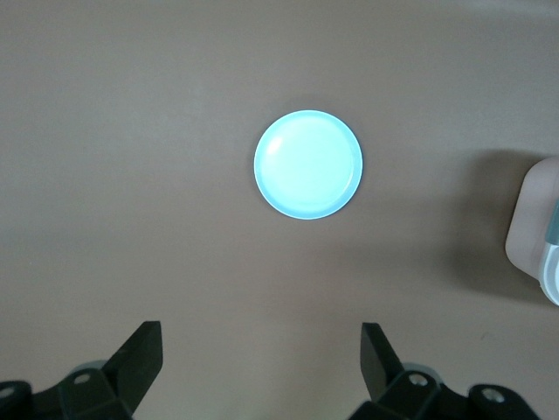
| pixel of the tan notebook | no tan notebook in view |
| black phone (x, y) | no black phone in view |
| point (87, 236) depth value | 64.7 centimeters |
| pale blue plate (x, y) | (307, 165) |
